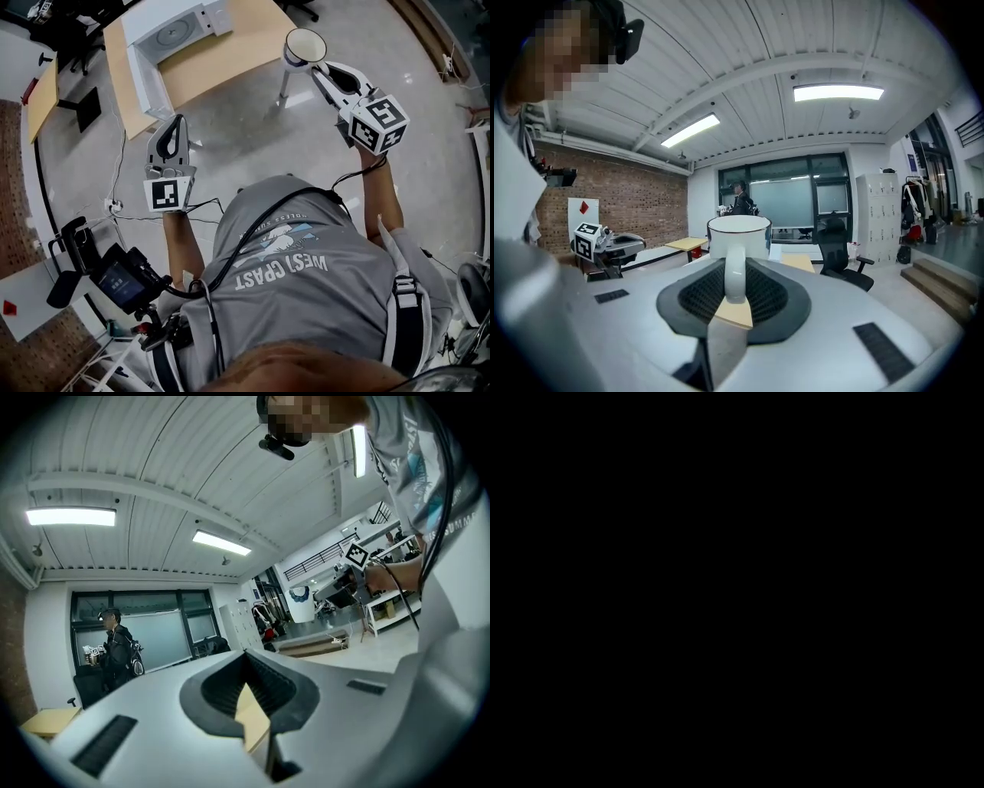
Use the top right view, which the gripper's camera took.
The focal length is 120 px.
Input: Estimate the camera's range to the office chair @ (x=839, y=249).
Output: 117 cm
Input: Find the distance between pixel (x=694, y=114) and the camera.
Output: 171 cm
Input: Of the two, pixel (x=687, y=163) and pixel (x=841, y=148), which is closest to the camera?
Output: pixel (x=841, y=148)
Input: Does pixel (x=651, y=239) appear deeper in the image than pixel (x=668, y=192)? Return a boolean.
Output: false
Input: how far is it pixel (x=687, y=163) to the office chair @ (x=839, y=249)
Output: 444 cm
Input: Where along the depth axis is pixel (x=695, y=204), counting from the camera?
Output: 371 cm
